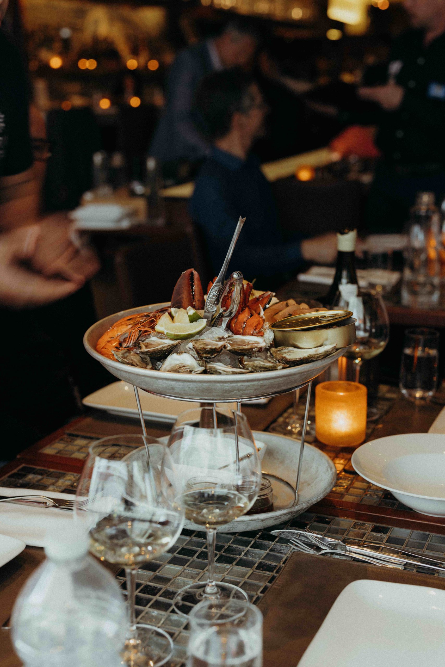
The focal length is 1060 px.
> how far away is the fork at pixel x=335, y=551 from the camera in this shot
1.34 metres
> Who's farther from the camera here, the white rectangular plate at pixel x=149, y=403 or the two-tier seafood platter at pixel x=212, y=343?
the white rectangular plate
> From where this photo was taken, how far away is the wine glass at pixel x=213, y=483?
1.19 metres
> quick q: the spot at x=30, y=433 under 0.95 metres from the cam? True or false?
false
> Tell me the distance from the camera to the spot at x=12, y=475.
1.57 metres
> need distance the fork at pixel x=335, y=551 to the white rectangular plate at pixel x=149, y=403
0.58 metres
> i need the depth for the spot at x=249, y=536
1.39 metres
